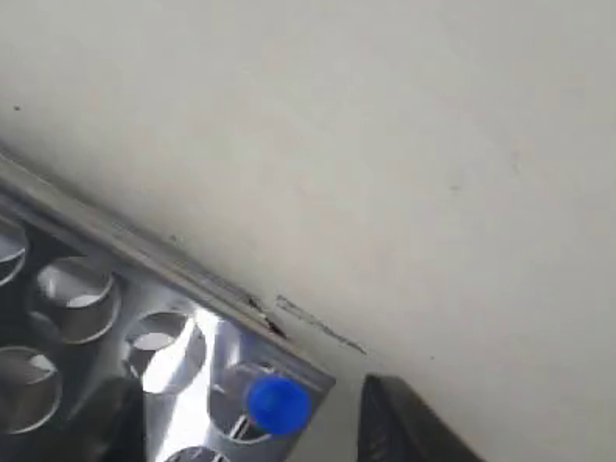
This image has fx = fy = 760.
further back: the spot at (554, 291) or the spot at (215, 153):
spot at (554, 291)
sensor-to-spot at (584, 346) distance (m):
0.327
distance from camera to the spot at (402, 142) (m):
0.296
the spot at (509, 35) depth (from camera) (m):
0.303
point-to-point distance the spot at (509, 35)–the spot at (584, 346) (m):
0.131
